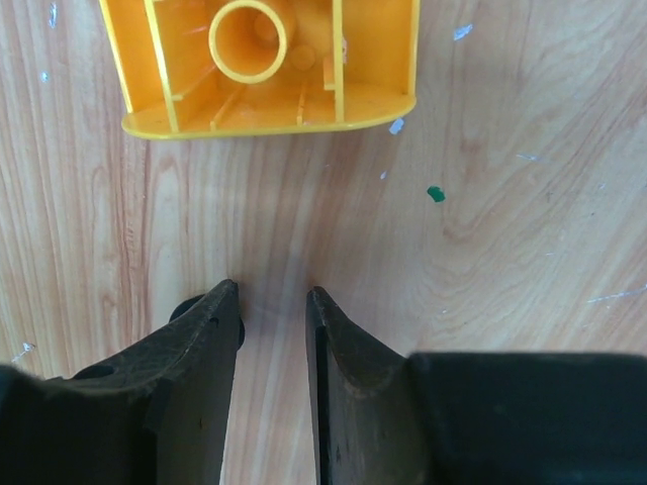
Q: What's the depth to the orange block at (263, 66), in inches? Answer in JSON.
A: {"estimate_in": 3.0}
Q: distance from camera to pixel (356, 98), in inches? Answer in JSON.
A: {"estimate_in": 3.4}
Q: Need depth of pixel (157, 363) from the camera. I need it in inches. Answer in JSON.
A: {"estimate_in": 3.1}
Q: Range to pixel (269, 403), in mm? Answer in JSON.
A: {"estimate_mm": 181}
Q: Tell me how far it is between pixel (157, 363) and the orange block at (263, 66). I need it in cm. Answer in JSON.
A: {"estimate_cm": 5.8}
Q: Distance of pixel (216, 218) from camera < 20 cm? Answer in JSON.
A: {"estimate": true}
